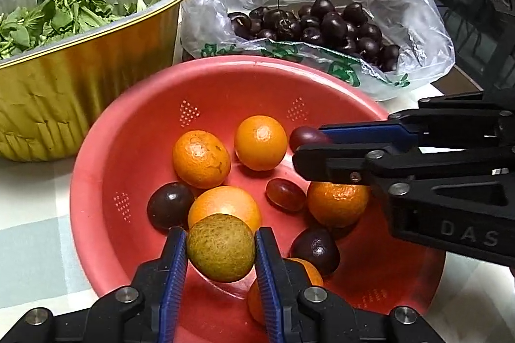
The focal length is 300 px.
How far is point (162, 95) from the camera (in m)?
0.175
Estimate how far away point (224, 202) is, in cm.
14.8
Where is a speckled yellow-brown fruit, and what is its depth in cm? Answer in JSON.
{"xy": [219, 245], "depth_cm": 10.6}
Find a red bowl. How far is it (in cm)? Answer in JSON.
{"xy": [124, 161], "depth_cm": 15.3}
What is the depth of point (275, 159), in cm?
19.1
